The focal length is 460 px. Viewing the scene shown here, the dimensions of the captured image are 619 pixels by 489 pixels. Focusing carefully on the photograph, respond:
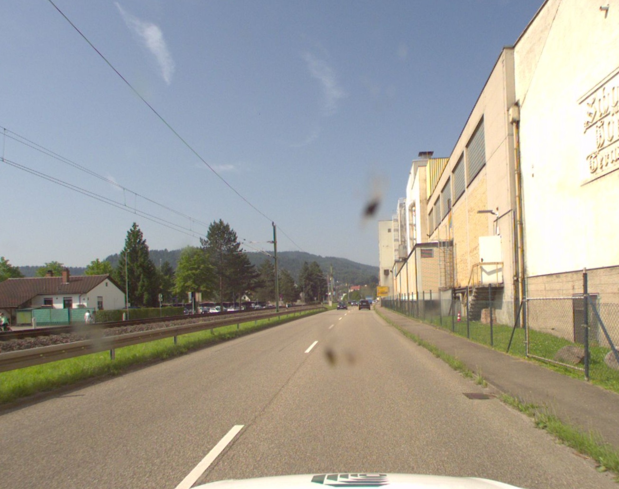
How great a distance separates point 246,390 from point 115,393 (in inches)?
90.3

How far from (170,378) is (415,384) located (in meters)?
5.06

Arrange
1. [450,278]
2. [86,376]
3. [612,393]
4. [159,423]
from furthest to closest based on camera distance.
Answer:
[450,278] > [86,376] > [612,393] > [159,423]

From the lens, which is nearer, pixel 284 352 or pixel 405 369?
pixel 405 369

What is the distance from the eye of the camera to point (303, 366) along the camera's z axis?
1071 cm

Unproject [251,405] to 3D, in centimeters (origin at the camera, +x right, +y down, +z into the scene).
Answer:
(-86, 241, 682)

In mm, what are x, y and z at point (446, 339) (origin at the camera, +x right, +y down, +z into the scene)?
(5049, 3449, 16301)

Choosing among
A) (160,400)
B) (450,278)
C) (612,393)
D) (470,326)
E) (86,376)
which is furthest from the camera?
(450,278)

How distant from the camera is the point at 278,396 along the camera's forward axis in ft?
24.2

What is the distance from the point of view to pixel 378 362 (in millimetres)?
11173

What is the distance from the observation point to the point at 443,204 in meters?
37.5

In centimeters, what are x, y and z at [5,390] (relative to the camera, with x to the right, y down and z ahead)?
(-490, 236, 765)

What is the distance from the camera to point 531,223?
16.6m

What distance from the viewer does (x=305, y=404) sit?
6.79m

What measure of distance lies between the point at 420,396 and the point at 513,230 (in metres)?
12.8

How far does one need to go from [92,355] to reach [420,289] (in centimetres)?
2467

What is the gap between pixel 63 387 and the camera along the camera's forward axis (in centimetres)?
844

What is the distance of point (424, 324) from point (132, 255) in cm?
5445

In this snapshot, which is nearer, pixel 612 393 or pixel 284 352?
pixel 612 393

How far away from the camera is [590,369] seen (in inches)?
333

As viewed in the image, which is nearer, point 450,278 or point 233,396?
point 233,396

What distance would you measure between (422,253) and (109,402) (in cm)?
2716

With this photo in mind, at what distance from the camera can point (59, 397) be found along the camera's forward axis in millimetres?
7941
